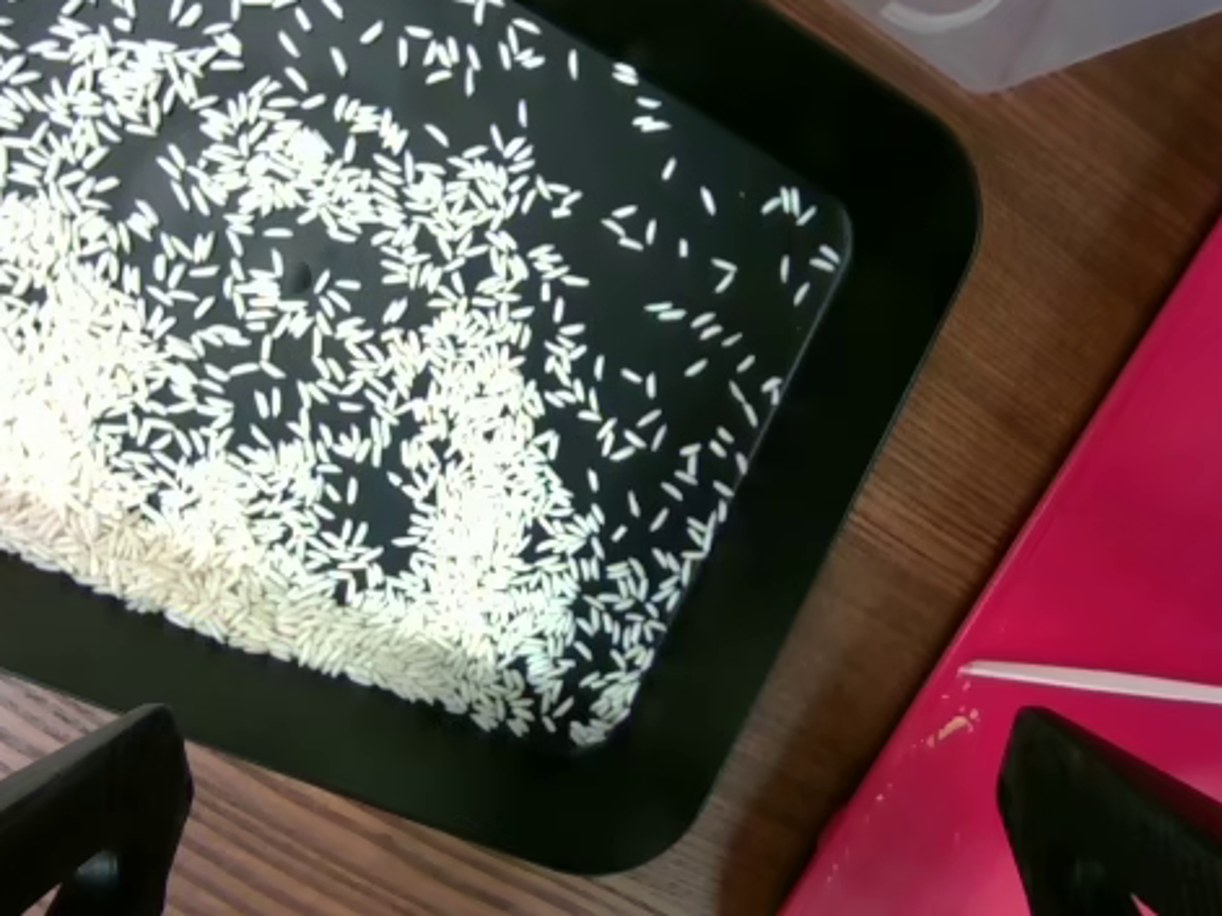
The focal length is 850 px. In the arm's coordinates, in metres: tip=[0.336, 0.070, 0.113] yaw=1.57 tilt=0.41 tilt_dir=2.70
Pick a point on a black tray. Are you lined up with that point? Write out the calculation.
Black tray: pixel (590, 810)
Spot straight below the gripper: (508, 542)
Gap right in the image ≈ 0.019 m
Gap up in the image ≈ -0.064 m
Image right, in the arm's axes = (cos(yaw), sin(yaw)) = (cos(1.57), sin(1.57)) = (0.001, 1.000)
Image up, in the arm's axes = (-sin(yaw), cos(yaw)) = (-1.000, 0.001)
Move = gap right × image right + gap up × image up = 0.019 × (0.001, 1.000) + (-0.064) × (-1.000, 0.001) = (0.064, 0.019) m
New position = tip + move = (0.336, 0.070) + (0.064, 0.019) = (0.400, 0.089) m
Length of the move = √(0.064² + 0.019²) = 0.067 m
Lined up (within 0.02 m)? 0.067 ≥ 0.02, so no
